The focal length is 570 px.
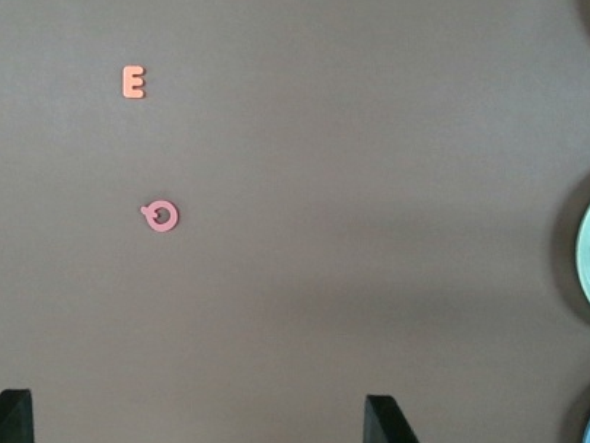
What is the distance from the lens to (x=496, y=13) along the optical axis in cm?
58.4

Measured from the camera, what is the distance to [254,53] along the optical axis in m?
0.568

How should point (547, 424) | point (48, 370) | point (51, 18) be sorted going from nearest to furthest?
point (51, 18), point (48, 370), point (547, 424)

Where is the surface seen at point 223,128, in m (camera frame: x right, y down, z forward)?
(-0.074, -0.096, 0.576)

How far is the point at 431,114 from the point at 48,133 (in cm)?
39.6

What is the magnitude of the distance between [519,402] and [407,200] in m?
0.256

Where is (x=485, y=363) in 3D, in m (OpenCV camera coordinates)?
(0.203, 0.152, 0.633)

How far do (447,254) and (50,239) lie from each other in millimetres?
421

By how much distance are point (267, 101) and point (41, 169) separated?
0.808 ft

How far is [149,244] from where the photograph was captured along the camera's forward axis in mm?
585

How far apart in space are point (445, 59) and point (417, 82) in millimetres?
36

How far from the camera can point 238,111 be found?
1.886 feet

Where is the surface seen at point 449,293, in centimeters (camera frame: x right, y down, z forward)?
(16.1, 7.6, 62.0)

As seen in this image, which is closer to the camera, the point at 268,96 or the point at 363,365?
the point at 268,96

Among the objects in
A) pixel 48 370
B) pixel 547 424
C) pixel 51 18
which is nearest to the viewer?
pixel 51 18

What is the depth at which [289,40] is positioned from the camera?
1.869ft

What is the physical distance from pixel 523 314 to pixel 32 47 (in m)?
0.585

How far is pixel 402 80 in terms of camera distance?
23.03 inches

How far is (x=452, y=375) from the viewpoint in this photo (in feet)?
2.074

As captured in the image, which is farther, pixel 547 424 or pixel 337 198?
pixel 547 424

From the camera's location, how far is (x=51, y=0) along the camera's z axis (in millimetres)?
543

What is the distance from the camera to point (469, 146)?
0.600 m

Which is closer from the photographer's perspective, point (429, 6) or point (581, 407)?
point (429, 6)
